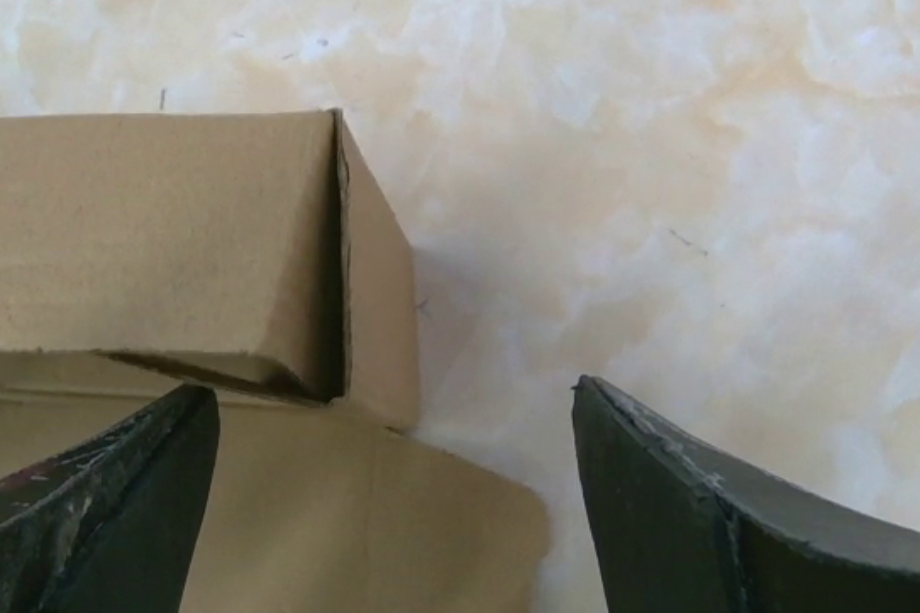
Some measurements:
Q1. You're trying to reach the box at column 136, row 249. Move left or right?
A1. left

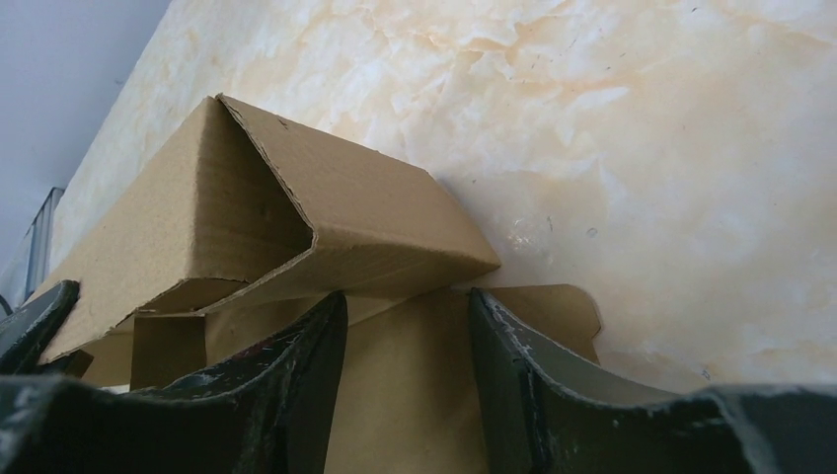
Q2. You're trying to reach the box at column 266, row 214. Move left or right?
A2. left

